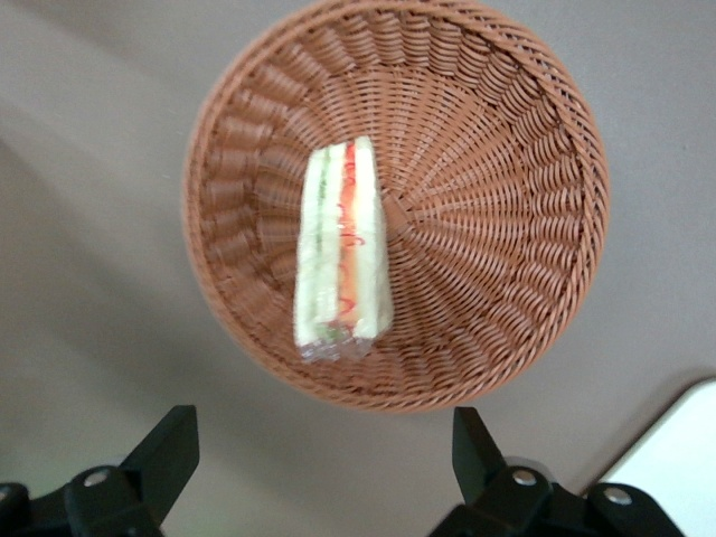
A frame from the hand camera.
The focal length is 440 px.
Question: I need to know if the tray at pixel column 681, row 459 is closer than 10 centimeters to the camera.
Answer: No

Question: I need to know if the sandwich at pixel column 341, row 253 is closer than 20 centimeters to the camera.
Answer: No

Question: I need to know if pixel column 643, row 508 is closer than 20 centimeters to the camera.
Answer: Yes

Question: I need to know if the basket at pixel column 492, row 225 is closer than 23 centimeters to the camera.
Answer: No

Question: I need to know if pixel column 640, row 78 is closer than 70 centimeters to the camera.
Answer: Yes

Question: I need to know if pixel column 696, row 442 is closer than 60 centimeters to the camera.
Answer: Yes

